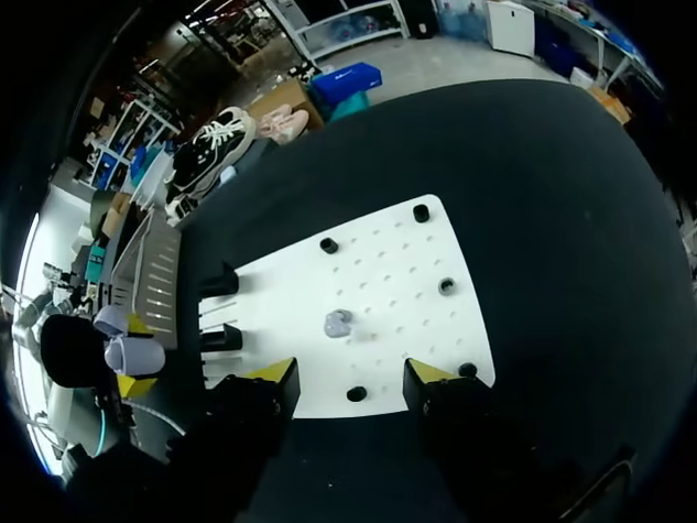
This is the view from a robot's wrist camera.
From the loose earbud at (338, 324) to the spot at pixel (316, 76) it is 144.6 cm.
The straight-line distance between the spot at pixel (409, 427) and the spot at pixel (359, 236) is 16.0 cm.
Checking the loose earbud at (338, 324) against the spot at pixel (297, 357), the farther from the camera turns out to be the spot at pixel (297, 357).
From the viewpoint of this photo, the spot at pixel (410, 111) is 23.2 cm away.
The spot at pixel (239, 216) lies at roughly 28.4 cm from the camera.
